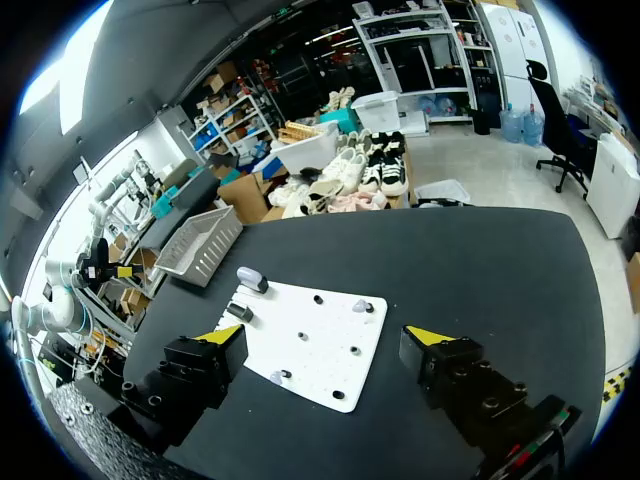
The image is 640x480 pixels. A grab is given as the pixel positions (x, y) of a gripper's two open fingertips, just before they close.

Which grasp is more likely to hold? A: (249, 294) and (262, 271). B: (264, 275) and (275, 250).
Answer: A

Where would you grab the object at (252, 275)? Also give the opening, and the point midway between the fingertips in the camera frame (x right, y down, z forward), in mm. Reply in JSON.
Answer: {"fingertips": [[250, 293], [262, 273]], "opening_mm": 44, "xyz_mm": [-123, 58, 366]}

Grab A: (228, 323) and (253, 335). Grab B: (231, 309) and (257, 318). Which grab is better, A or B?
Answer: B

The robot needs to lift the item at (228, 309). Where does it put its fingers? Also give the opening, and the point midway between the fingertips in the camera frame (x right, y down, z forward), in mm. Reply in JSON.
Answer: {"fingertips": [[237, 324], [247, 305]], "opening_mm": 42, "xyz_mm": [-147, 115, 347]}

